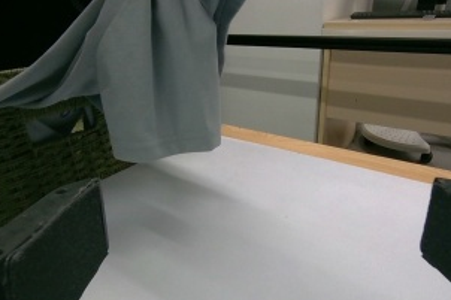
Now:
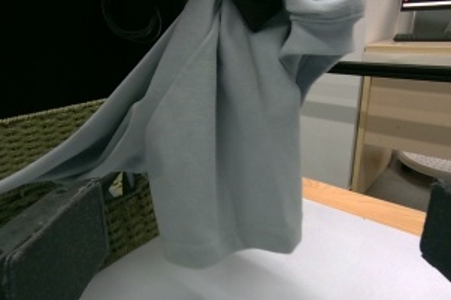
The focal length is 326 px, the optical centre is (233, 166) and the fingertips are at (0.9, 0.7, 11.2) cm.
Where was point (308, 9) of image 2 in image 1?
out of view
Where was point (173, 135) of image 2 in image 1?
[117, 55]
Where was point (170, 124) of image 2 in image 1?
[115, 46]
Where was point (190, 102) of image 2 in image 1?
[130, 29]
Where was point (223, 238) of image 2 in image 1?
[161, 141]
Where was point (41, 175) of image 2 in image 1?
[6, 98]
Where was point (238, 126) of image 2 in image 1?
[170, 52]
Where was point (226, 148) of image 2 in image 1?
[162, 72]
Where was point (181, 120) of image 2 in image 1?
[123, 43]
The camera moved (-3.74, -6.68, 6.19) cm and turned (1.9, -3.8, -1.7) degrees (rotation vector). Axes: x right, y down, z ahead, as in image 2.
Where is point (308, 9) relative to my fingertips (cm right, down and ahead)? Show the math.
Same point in image 1: out of view, so can't triangulate
Estimated depth ≈ 15.7 cm
Right of the camera = (x − centre x) × depth / focal length = (308 − 233) × 15.7 / 326 = 3.6 cm
Down from the camera = (y − centre y) × depth / focal length = (9 − 166) × 15.7 / 326 = -7.6 cm
Offset = (right, down, depth) − fingertips = (3.6, -7.6, 15.7) − (0.9, 0.7, 11.2) = (2.7, -8.3, 4.5) cm
Would closing now pinch that exact spot? no
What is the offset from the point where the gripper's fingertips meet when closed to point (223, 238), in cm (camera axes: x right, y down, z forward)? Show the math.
Same point in image 1: (161, 141)
Lens distortion: small
Corrected for the turn = (161, 141) rotated by (-1.9, 3.8, 1.7) degrees = (184, 150)
Disparity in y = 150 − 238 = -88 px
Pixels from centre = 150 − 166 = -16 px
Depth = (focal length × move down − pixels from centre × move ahead) / disparity = (326 × (-6.68) − (-16) × 6.19) / (-88) = (-2177.68 − (-99.04)) / (-88) = -2078.64 / (-88) = 23.6 cm
Right of the camera = (x − centre x) × depth / focal length = (223 − 233) × 23.6 / 326 = -0.7 cm
Down from the camera = (y − centre y) × depth / focal length = (238 − 166) × 23.6 / 326 = 5.2 cm
Offset = (right, down, depth) − fingertips = (-0.7, 5.2, 23.6) − (0.9, 0.7, 11.2) = (-1.6, 4.5, 12.4) cm
Would closing now pinch that exact spot? no
